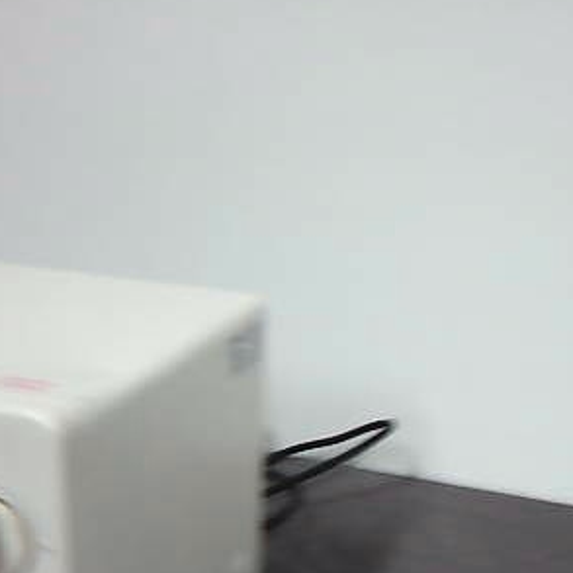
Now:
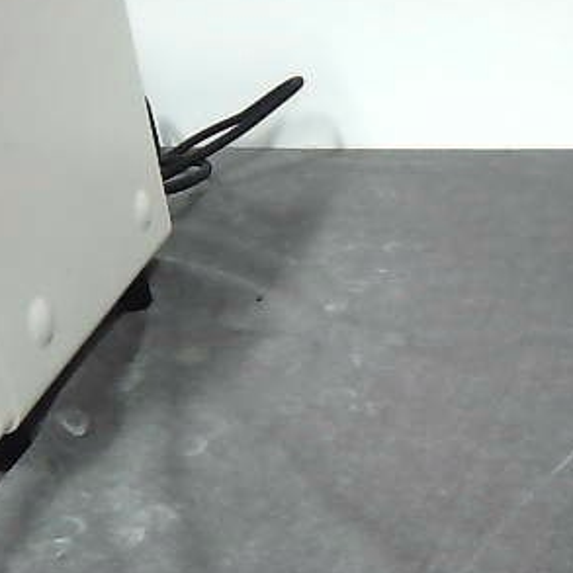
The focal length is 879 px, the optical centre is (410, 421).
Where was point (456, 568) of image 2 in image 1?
out of view
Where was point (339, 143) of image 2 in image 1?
[414, 472]
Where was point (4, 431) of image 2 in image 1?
out of view
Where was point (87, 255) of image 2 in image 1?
out of view
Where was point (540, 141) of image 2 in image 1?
out of view
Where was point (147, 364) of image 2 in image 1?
out of view
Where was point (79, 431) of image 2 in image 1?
out of view
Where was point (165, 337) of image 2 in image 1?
out of view
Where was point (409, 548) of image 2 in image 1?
out of view
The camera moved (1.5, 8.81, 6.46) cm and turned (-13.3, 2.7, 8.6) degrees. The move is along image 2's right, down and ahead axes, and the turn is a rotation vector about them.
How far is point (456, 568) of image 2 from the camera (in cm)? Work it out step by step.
Same point in image 1: out of view, so can't triangulate
Depth ≈ 29.9 cm
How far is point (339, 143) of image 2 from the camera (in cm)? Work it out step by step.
Same point in image 1: (414, 472)
Lens distortion: small
With the camera's turn undone = (414, 472) rotated by (13.3, -2.7, -8.6) degrees = (364, 269)
Shift in y = 269 − 143 = 126 px
Pixels from centre = 269 − 421 = -152 px
Depth = (focal length × move down − pixels from centre × move ahead) / shift = (879 × 8.81 − (-152) × 6.46) / 126 = (7743.99 − (-981.92)) / 126 = 8725.91 / 126 = 69.3 cm
